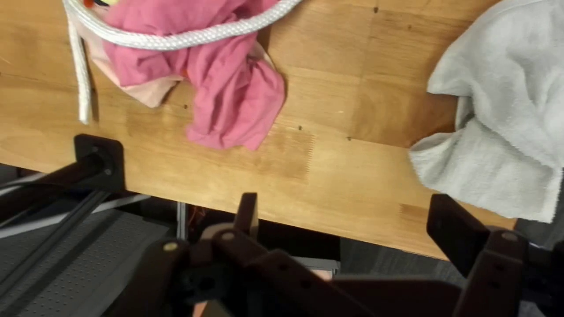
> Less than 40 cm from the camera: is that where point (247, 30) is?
Yes
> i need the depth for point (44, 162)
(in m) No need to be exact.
0.52 m.
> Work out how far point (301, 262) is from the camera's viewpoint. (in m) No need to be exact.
It's roughly 0.96 m from the lens.
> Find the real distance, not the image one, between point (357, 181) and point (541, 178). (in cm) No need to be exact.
20 cm or so.
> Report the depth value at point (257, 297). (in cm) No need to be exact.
Close to 9 cm.
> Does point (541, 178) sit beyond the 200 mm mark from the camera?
Yes
